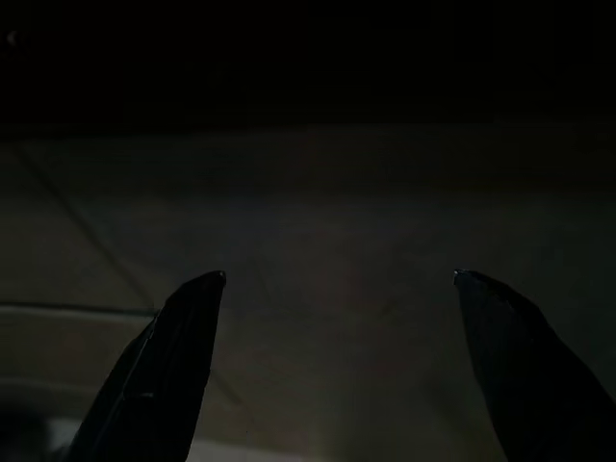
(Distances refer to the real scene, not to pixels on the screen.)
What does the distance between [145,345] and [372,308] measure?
8.17 inches

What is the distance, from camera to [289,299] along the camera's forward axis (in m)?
0.272

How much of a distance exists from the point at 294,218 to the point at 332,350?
15.4cm

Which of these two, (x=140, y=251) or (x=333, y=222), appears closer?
(x=333, y=222)

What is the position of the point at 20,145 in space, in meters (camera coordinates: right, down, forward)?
(-0.156, -0.039, 0.209)

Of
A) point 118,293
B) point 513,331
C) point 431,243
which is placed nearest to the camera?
point 513,331

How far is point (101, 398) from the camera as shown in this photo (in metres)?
0.065

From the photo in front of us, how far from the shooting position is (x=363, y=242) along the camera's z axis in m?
0.217

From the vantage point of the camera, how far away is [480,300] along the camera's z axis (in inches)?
3.77

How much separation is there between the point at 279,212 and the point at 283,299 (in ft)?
0.289

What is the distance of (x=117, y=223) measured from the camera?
9.66 inches

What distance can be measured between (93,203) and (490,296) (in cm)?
22.7

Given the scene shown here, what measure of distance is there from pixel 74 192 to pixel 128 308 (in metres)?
0.139

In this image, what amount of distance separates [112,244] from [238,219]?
0.350 ft

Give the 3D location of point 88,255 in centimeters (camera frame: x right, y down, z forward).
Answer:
(-16.2, 2.8, 28.2)

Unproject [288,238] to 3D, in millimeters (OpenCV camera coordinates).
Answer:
(-12, 11, 225)

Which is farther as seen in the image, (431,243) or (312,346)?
(312,346)

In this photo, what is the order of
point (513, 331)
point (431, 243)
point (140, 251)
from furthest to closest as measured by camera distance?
point (140, 251), point (431, 243), point (513, 331)

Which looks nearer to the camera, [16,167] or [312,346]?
[16,167]

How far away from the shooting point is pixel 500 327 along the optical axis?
0.284 ft

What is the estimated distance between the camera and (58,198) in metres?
0.239

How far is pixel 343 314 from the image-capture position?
27.4cm

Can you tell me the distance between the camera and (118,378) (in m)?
0.067
